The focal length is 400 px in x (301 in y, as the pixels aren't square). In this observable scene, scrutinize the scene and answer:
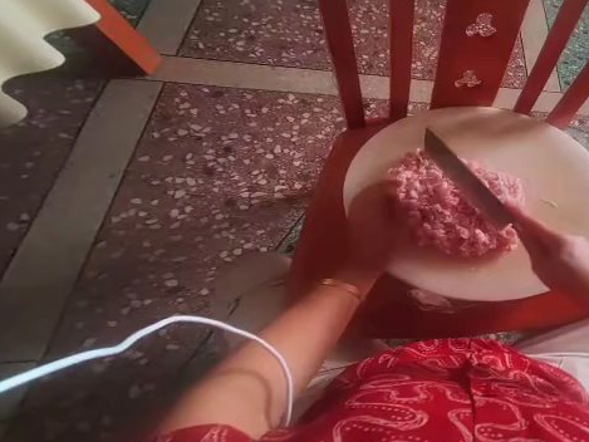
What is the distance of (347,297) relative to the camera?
41.9 cm

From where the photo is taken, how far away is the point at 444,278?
0.474 meters

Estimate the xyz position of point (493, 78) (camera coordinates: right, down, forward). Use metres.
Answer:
(0.253, -0.267, 0.493)

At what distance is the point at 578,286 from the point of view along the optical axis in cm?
27.6

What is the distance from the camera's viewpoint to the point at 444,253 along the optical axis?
1.544ft

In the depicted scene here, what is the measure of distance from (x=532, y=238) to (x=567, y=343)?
0.998 feet

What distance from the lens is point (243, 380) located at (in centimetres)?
34.8

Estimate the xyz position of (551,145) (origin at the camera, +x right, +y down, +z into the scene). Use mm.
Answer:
(349, -142, 494)

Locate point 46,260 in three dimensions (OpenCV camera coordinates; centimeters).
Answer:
(-43.5, 9.2, 112.1)

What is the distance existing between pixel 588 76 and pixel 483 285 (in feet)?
1.298

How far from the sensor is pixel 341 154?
590mm

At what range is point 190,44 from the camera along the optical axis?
49.92 inches

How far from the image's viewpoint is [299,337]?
0.393m

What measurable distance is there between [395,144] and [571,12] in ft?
1.040

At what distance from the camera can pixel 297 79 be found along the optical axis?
117.4 cm
